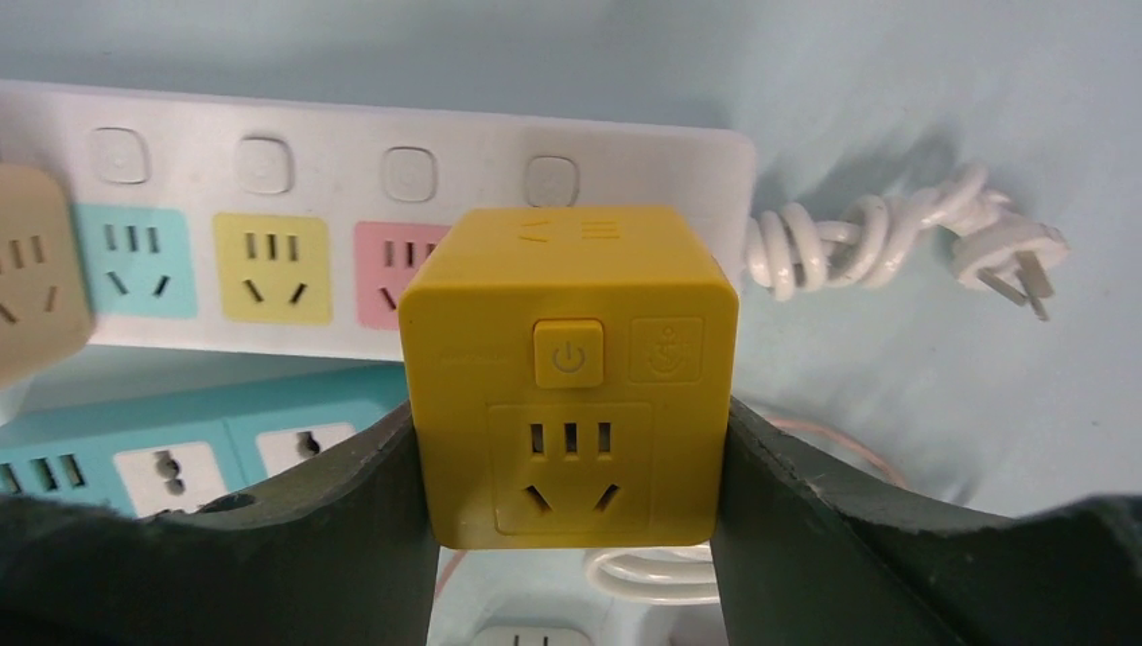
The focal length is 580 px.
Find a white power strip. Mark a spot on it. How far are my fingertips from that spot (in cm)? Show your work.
Where the fingertips would meet: pixel (573, 392), depth ≈ 14.9 cm
White power strip: pixel (267, 209), depth ≈ 17.0 cm
Forward = object depth − fingertip depth = 17.0 − 14.9 = 2.1 cm
Right of the fingertips ≈ -9.0 cm
Down from the fingertips ≈ -5.1 cm
Straight-line distance = √(forward² + right² + down²) = √(2.1² + (-9.0)² + (-5.1)²) = 10.6 cm
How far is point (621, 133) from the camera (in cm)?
16.9
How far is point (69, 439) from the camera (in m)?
0.191
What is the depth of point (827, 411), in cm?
23.0
